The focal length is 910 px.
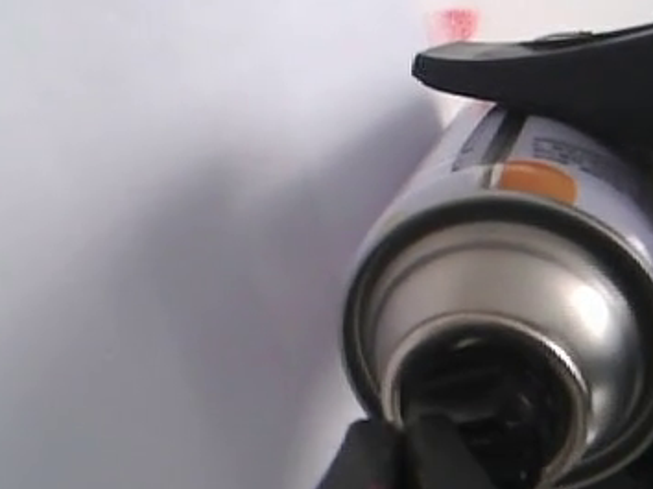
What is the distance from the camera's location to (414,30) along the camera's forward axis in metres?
0.281

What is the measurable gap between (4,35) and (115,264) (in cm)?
5.4

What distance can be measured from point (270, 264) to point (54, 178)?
0.065 metres

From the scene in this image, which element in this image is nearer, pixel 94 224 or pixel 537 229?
pixel 537 229

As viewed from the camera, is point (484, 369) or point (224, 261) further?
point (224, 261)

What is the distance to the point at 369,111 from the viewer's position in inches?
10.62

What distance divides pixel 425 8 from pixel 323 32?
4.6 centimetres

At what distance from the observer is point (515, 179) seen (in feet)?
0.483

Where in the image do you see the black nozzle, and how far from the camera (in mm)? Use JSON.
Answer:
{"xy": [493, 403], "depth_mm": 132}

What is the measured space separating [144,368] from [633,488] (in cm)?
11.6

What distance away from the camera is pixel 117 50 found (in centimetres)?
21.0

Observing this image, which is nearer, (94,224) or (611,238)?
(611,238)

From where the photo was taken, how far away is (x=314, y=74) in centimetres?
25.3

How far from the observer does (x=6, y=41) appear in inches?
7.55

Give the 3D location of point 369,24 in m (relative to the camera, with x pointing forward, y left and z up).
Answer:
(0.267, -0.013, 0.064)

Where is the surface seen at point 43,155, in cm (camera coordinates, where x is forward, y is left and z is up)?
(19.9, 5.9, 1.9)

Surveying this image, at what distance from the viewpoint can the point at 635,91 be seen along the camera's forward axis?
0.549 feet

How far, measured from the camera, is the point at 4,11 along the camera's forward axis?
19.2 cm
